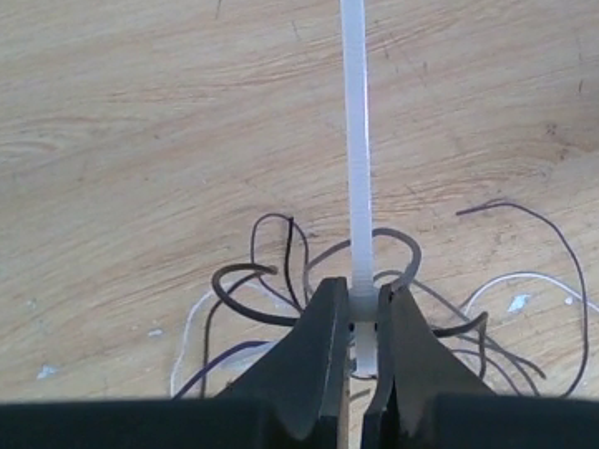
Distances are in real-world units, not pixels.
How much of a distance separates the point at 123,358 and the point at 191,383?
0.044 metres

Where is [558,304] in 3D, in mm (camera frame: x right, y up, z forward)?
(171, -53, 415)

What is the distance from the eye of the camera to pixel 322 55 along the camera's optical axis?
1.536 feet

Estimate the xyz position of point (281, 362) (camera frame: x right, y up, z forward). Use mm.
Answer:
(-3, -20, 96)

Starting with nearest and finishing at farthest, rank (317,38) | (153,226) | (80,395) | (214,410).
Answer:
(214,410), (80,395), (153,226), (317,38)

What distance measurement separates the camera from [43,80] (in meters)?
0.462

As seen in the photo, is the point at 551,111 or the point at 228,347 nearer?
the point at 228,347

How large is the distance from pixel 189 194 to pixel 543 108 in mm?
257

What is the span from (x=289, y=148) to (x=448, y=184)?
112mm

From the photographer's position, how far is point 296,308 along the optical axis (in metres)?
0.416

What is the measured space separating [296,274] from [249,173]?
7.6 cm

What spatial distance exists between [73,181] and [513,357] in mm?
308

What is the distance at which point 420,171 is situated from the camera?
44.3 cm

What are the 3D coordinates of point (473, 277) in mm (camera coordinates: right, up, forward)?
(115, -35, 421)

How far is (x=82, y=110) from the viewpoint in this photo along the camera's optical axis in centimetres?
45.6

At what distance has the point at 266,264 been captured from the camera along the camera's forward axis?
1.392ft

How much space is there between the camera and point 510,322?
1.353 ft

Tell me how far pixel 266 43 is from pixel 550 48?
0.692 feet

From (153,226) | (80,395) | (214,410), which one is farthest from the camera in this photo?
(153,226)

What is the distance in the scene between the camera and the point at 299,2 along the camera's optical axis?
481 millimetres

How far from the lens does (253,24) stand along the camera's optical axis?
47.6 cm

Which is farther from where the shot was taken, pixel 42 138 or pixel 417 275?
pixel 42 138

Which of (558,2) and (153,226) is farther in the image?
(558,2)
